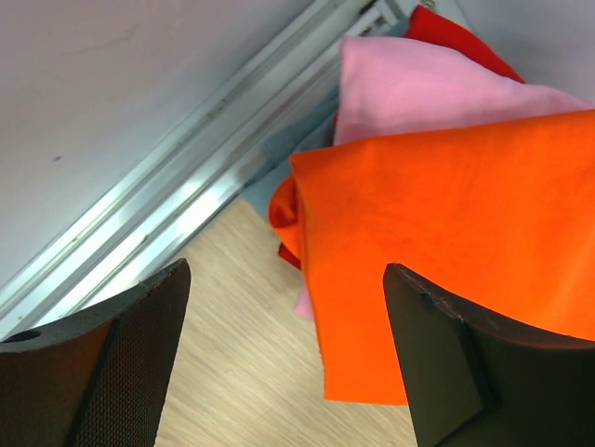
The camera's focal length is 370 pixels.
between point (495, 260) and point (254, 125) which is further from camera
Point (254, 125) is the farther one.
between point (350, 107) and point (123, 209) which is further from camera
Point (123, 209) is the farther one.
between point (507, 110) and point (545, 414) which is further from camera
Point (507, 110) is the farther one.
From the camera, how far is point (20, 307)?
Looks like 0.312 metres.
Report the point-to-point distance between point (123, 209) and point (254, 125).
roughly 0.140 metres
For the log: distance between point (507, 110) and point (495, 260)?
They're about 0.096 metres apart.
